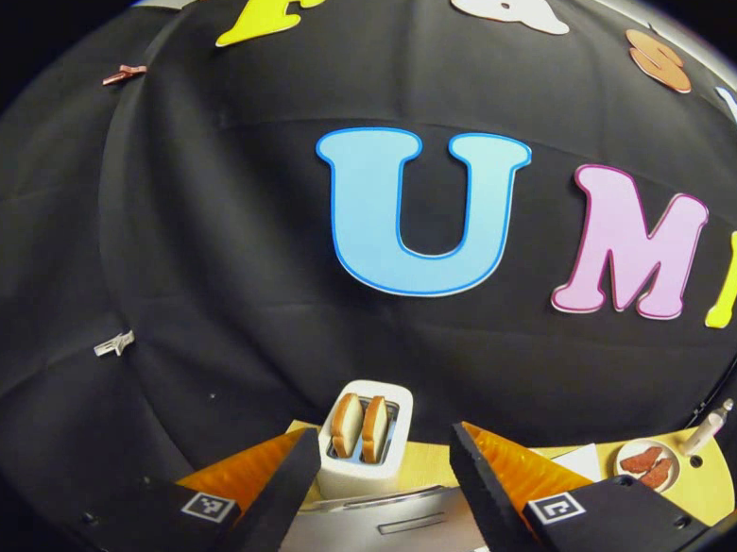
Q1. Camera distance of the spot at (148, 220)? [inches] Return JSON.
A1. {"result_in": 20}

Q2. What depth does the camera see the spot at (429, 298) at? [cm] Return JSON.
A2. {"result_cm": 49}

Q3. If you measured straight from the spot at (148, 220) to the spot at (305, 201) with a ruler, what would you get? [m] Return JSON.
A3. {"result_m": 0.35}

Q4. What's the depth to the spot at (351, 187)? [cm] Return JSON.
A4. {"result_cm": 46}

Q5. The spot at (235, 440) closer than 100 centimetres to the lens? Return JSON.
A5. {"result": true}

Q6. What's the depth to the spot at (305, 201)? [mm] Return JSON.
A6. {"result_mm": 482}

